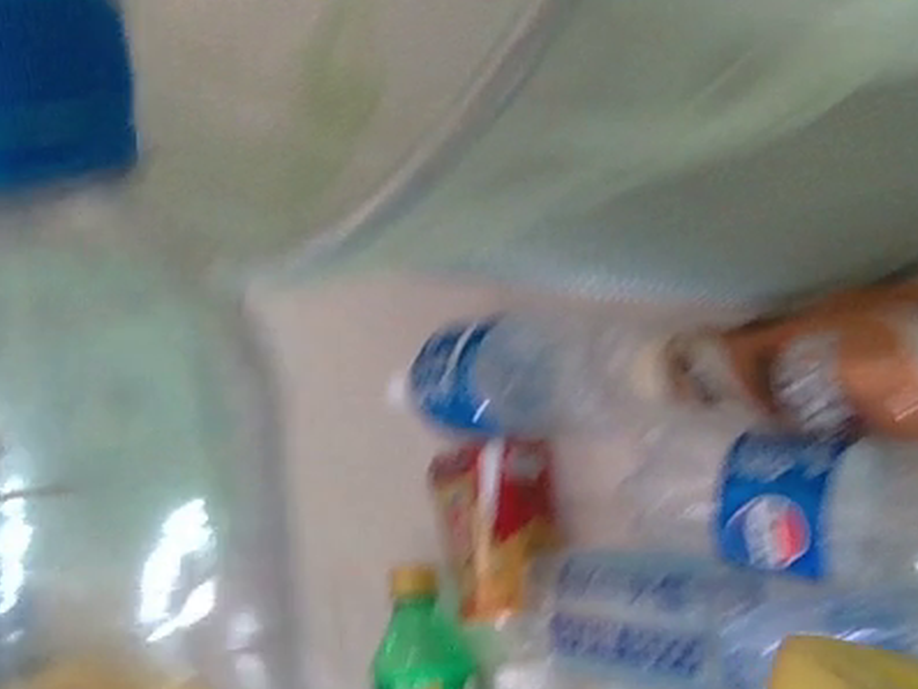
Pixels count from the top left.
the blue label at (775, 482) is the destination; in depth from the camera, the yellow cap at (417, 579) goes closer
In the image, the blue label at (775, 482) is, relative to the yellow cap at (417, 579), on the right.
